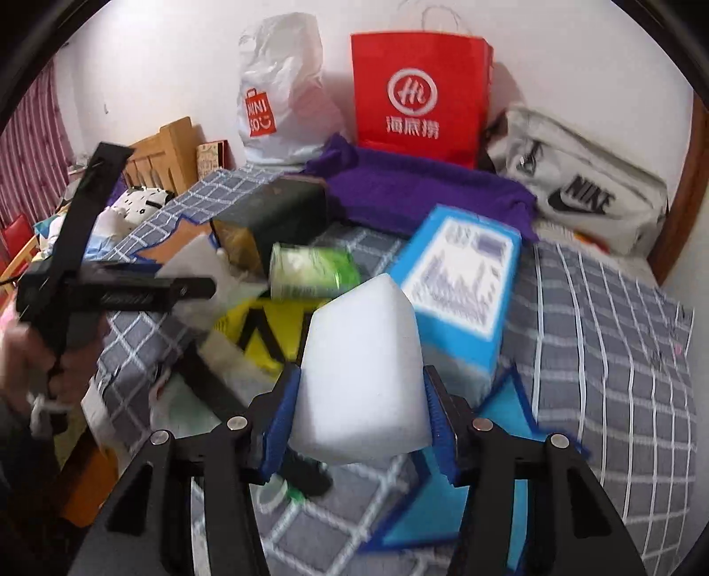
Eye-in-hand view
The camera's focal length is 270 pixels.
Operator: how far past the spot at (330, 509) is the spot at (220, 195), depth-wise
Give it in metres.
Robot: About 0.300 m further away.
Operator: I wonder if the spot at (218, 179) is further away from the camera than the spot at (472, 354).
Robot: Yes.
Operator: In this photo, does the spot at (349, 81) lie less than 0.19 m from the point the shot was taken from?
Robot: No.
